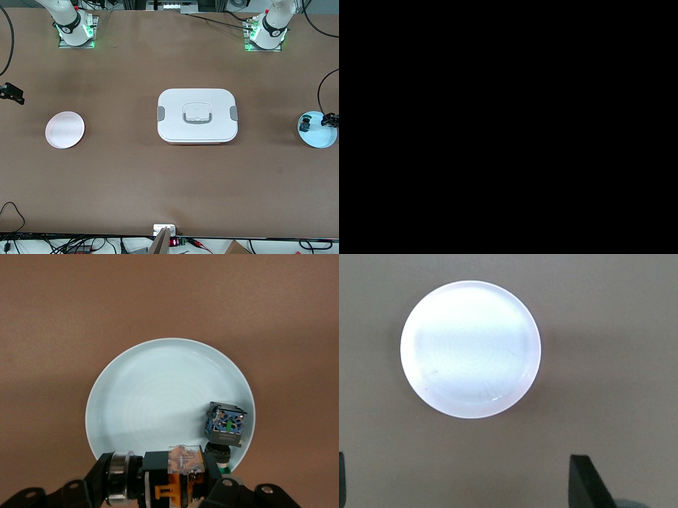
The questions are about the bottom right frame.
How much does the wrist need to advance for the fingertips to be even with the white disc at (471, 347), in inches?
It's 13.9 in.
